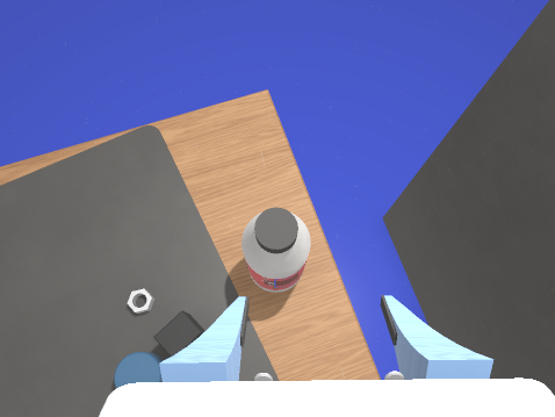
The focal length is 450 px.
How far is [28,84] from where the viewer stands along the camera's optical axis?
1.498 m

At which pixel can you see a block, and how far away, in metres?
(179,333), 0.370 metres

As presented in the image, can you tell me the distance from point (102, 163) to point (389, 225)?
1.001m

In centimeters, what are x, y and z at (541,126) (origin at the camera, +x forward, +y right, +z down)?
(60.3, 36.0, -11.2)

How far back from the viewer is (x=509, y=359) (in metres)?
0.872

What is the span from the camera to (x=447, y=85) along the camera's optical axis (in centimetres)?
150.8

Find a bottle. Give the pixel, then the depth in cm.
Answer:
(275,249), 30.3 cm

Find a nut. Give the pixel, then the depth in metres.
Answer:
[134, 299], 0.411 metres

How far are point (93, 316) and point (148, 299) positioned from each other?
0.176 feet

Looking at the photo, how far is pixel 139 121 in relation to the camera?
1458mm

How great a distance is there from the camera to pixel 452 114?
147.3 cm

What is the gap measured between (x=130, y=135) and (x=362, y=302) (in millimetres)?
963

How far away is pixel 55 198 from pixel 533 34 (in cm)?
59.7

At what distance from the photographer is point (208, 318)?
1.349 feet

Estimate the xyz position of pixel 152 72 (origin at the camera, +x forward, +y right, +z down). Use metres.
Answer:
(1.515, -0.408, -0.444)

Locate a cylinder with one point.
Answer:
(138, 368)

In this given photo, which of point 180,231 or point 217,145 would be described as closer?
point 180,231

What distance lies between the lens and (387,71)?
1.524 meters

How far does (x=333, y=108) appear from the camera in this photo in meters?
1.477
